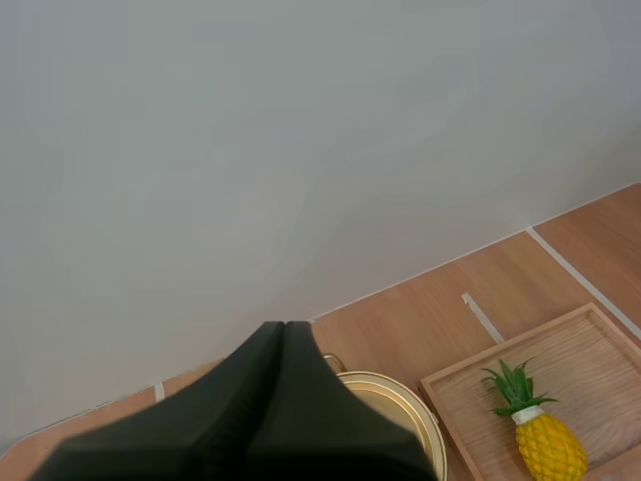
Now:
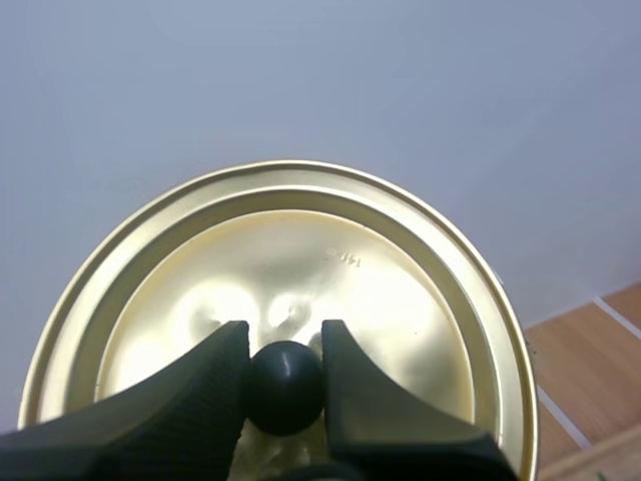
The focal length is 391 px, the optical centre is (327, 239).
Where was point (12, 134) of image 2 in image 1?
[62, 144]
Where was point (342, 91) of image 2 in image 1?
[300, 93]
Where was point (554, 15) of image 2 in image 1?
[466, 22]
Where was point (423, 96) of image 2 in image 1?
[365, 90]
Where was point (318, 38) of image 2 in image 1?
[280, 58]
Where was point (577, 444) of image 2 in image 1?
[495, 342]
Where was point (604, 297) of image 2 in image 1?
[535, 226]
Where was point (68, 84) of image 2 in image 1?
[99, 107]
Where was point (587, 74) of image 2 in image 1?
[499, 62]
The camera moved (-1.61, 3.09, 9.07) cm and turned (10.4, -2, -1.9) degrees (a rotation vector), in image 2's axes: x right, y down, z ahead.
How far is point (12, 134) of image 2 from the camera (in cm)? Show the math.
Same point in image 1: (62, 144)
Lens distortion: small
Without the rotation = (62, 144) rotated by (-10.4, 2, 1.9) degrees = (90, 210)
Shift in x = 90 - 12 = 78 px
Pixels from centre = 90 - 327 = -237 px
Depth = (focal length * move right - pixels from centre * move ahead) / shift = (391 * (-1.61) - (-237) * 9.07) / 78 = (-629.51 - (-2149.59)) / 78 = 1520.08 / 78 = 19.5 cm
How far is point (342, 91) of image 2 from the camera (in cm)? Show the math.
Same point in image 1: (300, 93)
Lens distortion: small
Without the rotation = (300, 93) rotated by (-10.4, 2, 1.9) degrees = (318, 169)
Shift in y = 169 - 91 = 78 px
Pixels from centre = 169 - 239 = -70 px
Depth = (focal length * move down - pixels from centre * move ahead) / shift = (391 * 3.09 - (-70) * 9.07) / 78 = (1208.19 - (-634.9)) / 78 = 1843.09 / 78 = 23.6 cm
